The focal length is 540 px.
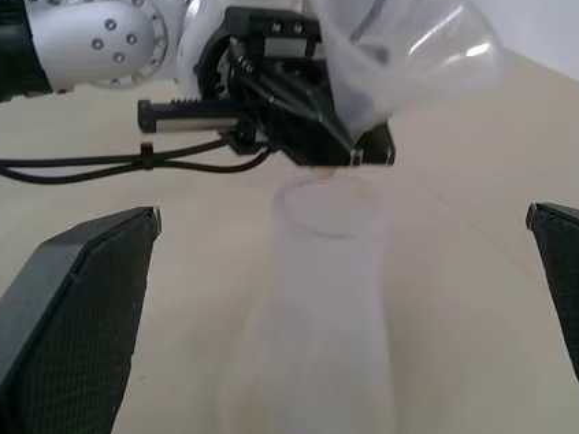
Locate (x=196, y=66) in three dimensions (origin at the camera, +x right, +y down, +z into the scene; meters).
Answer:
(-0.043, -0.071, 0.251)

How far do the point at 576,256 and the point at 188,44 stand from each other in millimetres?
218

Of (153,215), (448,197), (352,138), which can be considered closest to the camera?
(153,215)

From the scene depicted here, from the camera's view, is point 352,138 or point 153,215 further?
point 352,138

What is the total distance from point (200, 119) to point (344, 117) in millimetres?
67

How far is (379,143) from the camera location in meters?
0.197

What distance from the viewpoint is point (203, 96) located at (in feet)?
0.830

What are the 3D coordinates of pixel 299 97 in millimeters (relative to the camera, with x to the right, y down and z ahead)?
(4, -46, 203)

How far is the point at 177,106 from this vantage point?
21.9 cm

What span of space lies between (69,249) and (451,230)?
0.356 m

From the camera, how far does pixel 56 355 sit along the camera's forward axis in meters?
0.066

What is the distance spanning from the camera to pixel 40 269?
72 mm

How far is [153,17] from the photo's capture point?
0.276 meters

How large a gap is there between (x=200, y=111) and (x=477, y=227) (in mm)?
261

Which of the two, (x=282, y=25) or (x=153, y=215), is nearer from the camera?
(x=153, y=215)

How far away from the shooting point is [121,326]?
0.279 feet

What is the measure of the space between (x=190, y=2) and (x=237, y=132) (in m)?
0.086

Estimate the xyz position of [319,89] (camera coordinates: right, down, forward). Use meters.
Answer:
(0.012, -0.049, 0.205)

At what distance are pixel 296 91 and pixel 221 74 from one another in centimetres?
5.1

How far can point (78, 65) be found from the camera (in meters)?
0.277

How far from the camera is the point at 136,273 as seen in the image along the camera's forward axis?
9.3cm

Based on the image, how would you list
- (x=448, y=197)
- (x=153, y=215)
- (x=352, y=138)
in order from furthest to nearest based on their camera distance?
1. (x=448, y=197)
2. (x=352, y=138)
3. (x=153, y=215)
